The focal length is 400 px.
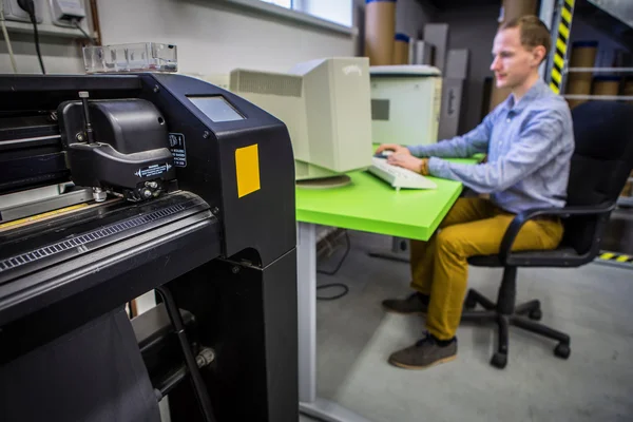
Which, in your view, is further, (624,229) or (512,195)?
(624,229)

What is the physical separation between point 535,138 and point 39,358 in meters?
1.55

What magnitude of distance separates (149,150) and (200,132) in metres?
0.09

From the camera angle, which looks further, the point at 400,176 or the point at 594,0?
the point at 594,0

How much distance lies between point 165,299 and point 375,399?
99cm

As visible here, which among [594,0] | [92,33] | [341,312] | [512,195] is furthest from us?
[594,0]

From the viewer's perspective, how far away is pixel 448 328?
163 cm

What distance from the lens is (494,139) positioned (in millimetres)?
1792

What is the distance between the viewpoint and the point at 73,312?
481mm

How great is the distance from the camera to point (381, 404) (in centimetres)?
147

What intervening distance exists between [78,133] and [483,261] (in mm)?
1440

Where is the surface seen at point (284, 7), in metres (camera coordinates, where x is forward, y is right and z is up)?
(1.89, -0.15, 0.95)

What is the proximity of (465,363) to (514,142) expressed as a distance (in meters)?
0.91

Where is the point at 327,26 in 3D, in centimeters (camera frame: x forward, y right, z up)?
(231, 6, 105)

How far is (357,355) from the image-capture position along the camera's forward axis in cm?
174

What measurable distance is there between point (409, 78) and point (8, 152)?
1857 millimetres

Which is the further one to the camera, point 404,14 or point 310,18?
point 404,14

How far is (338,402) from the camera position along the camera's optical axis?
4.87ft

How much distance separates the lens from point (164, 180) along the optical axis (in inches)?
27.3

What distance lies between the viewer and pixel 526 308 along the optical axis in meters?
1.95

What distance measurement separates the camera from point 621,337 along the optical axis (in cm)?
184

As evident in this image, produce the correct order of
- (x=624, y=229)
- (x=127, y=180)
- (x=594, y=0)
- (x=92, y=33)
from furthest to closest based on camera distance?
(x=624, y=229)
(x=594, y=0)
(x=92, y=33)
(x=127, y=180)

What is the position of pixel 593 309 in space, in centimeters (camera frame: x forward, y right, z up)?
(207, 142, -51)
